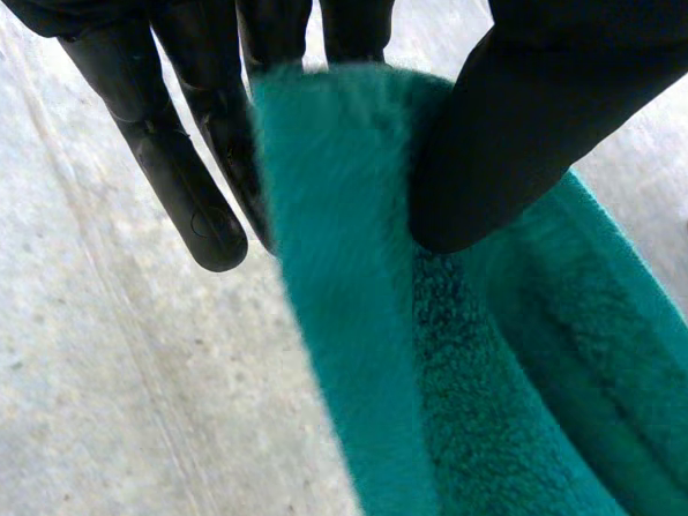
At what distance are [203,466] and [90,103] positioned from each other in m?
0.565

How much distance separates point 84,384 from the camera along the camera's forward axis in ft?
1.882

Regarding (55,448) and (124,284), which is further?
(124,284)

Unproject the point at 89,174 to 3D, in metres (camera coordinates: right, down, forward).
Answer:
(-0.373, -0.122, 0.658)

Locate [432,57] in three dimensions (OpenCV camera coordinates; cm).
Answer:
(21.8, -49.6, 112.0)

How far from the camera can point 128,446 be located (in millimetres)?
575

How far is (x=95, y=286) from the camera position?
0.615 meters

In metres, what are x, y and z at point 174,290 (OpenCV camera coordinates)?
(-0.249, 0.048, 0.663)

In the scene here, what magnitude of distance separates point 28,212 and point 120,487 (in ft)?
1.253

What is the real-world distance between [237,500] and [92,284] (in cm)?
35.7

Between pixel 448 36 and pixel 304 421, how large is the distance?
1.018 metres

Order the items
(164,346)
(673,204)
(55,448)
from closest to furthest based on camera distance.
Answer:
1. (55,448)
2. (164,346)
3. (673,204)

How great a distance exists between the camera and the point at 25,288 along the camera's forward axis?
576 millimetres

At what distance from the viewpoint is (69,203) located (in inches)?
24.91

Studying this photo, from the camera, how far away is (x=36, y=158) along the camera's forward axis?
0.630 meters

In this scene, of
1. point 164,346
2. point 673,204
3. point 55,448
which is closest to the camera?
point 55,448

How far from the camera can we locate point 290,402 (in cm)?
69.1

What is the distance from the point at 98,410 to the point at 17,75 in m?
0.496

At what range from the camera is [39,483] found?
1.713 feet

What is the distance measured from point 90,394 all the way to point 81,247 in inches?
7.87

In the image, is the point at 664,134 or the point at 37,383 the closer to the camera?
the point at 37,383

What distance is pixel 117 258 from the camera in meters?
0.640

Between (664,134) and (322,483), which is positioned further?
(664,134)
